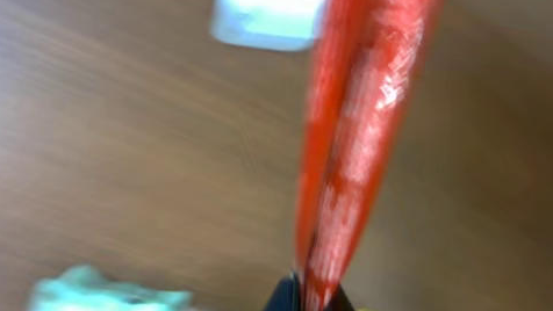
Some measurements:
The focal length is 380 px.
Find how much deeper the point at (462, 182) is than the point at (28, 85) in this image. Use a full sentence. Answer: The offset in depth of the point at (462, 182) relative to the point at (28, 85) is 0.088 meters.
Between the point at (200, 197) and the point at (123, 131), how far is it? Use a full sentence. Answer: The actual distance between the point at (123, 131) and the point at (200, 197) is close to 0.078 meters.
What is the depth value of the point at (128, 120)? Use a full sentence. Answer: In this image, the depth of the point at (128, 120) is roughly 0.306 meters.
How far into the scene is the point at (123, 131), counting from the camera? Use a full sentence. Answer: The range from the camera to the point at (123, 131) is 0.304 meters.
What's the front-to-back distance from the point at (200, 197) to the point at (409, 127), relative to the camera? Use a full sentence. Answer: The point at (409, 127) sits deeper in the scene than the point at (200, 197), by 0.058 meters.
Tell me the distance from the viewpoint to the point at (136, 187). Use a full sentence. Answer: From the lens, the point at (136, 187) is about 0.301 meters away.
